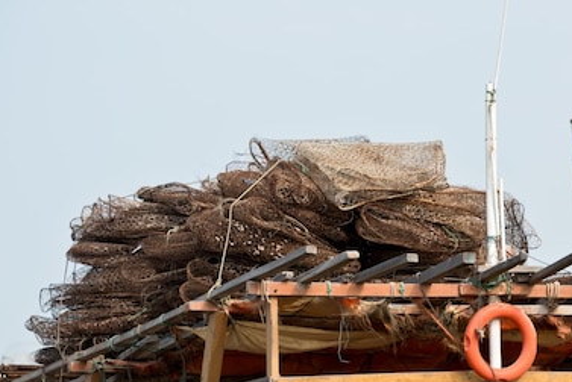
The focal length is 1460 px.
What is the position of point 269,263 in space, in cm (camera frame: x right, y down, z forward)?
(-12, 54, 1083)

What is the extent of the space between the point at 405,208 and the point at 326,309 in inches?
55.9

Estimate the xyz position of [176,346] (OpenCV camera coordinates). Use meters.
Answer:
(-0.92, 1.31, 12.30)

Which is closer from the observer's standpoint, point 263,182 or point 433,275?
point 433,275

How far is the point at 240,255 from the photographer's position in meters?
11.8

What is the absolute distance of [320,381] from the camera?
993cm

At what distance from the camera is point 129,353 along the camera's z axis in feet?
42.4

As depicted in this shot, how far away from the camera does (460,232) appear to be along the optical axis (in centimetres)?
1169

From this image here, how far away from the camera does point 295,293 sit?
9.95 m

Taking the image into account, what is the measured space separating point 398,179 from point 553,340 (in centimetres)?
177

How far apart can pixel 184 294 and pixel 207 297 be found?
122 centimetres

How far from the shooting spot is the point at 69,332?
1375 cm

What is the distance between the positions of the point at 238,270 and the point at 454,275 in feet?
6.18

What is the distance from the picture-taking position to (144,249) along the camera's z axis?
13.0m

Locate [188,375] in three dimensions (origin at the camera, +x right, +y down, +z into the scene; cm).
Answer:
(-92, 174, 1380)

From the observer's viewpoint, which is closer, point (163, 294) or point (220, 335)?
point (220, 335)

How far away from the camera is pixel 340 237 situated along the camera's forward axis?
1174 centimetres

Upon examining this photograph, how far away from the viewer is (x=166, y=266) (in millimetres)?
12842

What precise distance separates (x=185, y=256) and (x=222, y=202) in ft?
2.35

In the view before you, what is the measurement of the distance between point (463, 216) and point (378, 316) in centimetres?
161
